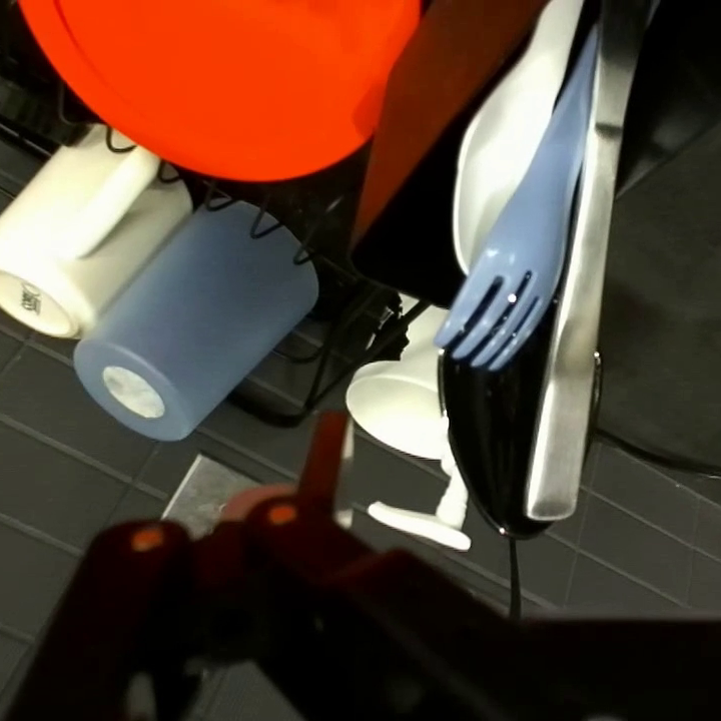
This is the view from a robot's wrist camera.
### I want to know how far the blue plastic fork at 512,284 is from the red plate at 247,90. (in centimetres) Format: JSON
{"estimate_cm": 18.2}

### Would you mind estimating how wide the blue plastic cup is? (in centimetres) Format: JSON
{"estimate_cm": 7.8}

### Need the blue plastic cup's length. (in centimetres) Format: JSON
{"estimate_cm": 13.8}

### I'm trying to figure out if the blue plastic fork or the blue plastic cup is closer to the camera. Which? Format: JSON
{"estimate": "blue plastic fork"}

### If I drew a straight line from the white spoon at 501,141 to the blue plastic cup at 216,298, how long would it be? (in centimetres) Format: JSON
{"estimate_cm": 23.9}

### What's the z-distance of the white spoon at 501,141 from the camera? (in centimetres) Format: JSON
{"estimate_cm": 19.3}

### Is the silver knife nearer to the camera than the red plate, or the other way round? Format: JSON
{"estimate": "silver knife"}

